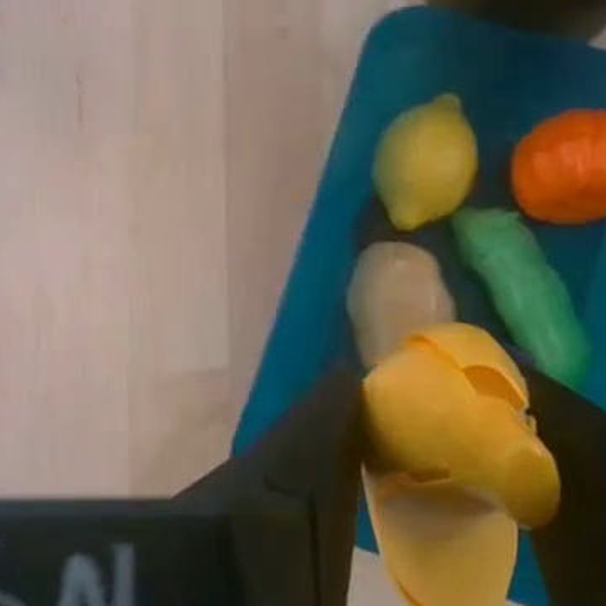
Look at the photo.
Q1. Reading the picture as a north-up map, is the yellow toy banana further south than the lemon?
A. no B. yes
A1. B.

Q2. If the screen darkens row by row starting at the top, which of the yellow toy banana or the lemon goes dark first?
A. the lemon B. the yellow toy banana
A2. A.

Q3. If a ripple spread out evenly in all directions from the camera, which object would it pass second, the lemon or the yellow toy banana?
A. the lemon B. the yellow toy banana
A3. A.

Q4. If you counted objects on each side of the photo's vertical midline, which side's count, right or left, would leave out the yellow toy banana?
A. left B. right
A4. A.

